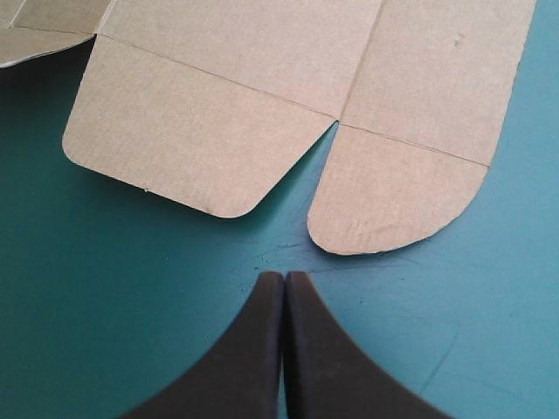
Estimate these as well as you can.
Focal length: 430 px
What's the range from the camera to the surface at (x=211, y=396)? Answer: Maybe 2.5 inches.
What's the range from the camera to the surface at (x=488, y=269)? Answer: Maybe 9.2 inches.
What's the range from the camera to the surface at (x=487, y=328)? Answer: Maybe 8.9 inches.
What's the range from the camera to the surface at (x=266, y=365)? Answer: Maybe 2.9 inches.
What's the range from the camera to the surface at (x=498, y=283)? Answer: Maybe 9.1 inches.
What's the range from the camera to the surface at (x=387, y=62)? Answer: Maybe 11.0 inches.
